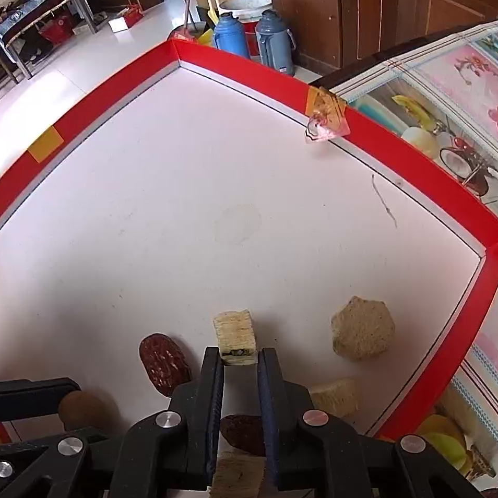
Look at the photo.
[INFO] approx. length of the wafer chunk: 2 cm
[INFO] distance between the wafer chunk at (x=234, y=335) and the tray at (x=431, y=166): 12 cm
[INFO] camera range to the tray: 13 cm
